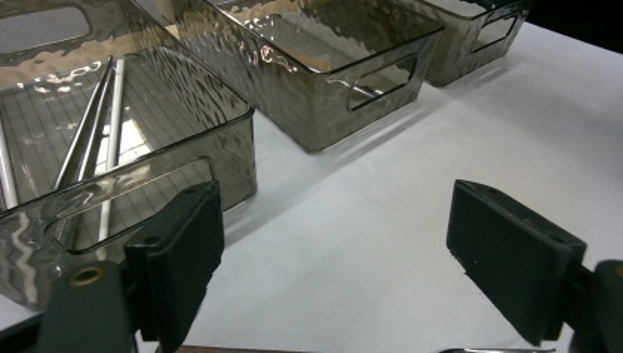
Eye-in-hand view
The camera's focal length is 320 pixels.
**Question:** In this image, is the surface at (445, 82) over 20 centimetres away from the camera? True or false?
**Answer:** True

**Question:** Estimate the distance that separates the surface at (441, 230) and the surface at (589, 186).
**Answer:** 14.9 centimetres

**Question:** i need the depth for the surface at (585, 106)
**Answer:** 35.1 centimetres

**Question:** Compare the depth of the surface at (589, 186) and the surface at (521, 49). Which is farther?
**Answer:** The surface at (521, 49)

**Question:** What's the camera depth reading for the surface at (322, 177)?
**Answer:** 25.8 centimetres

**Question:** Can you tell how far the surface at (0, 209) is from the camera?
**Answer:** 21.1 centimetres

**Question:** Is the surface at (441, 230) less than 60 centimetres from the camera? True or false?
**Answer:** True

